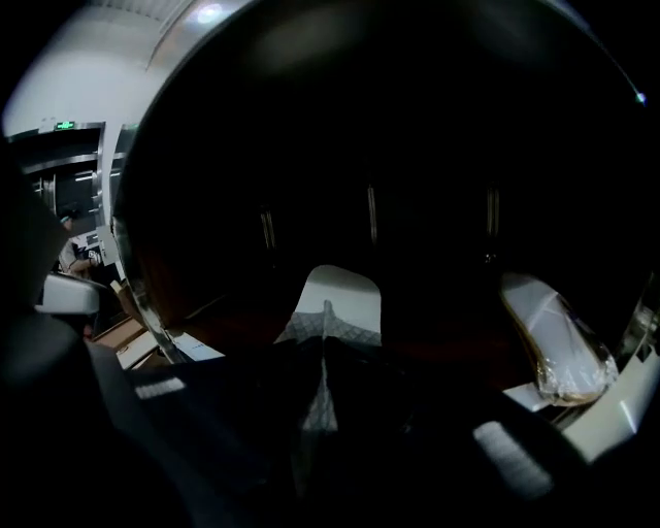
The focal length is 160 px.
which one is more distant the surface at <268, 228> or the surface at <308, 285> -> The surface at <268, 228>
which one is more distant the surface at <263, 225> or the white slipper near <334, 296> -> The surface at <263, 225>
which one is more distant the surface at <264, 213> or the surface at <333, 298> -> The surface at <264, 213>
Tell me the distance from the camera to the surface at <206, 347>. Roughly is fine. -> 0.18 metres
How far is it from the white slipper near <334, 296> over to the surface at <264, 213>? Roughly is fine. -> 0.44 metres
